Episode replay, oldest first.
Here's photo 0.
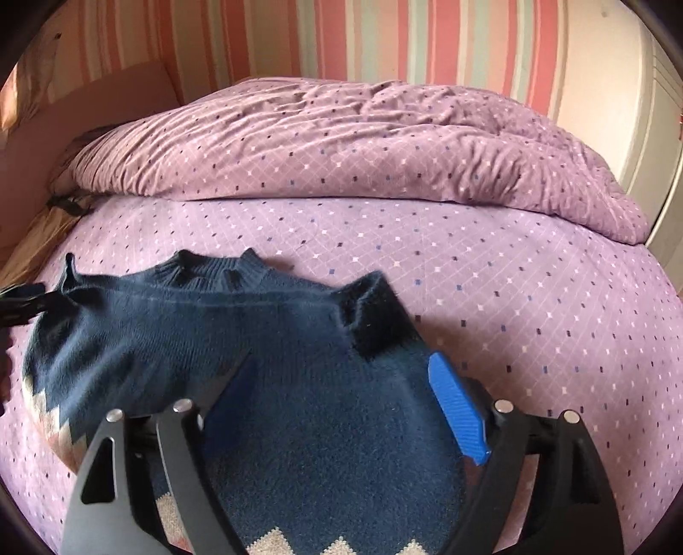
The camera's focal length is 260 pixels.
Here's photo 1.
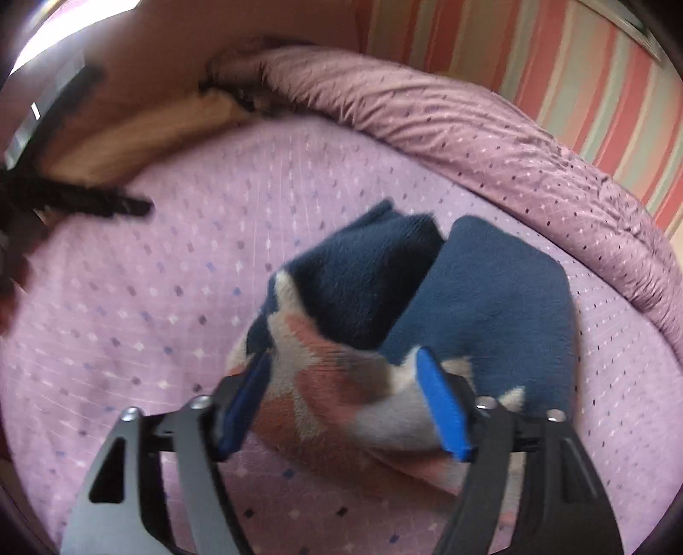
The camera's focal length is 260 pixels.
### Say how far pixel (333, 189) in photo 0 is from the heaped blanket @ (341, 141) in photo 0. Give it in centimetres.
8.7

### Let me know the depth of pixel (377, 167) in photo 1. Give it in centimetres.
46.3

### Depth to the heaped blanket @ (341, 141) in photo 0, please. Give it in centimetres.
40.2

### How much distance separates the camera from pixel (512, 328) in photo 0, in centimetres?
25.4

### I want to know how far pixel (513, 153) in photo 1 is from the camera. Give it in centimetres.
40.7

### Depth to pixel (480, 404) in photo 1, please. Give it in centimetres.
7.2

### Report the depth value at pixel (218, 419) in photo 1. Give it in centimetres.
6.7

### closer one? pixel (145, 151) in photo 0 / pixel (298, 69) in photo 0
pixel (145, 151) in photo 0

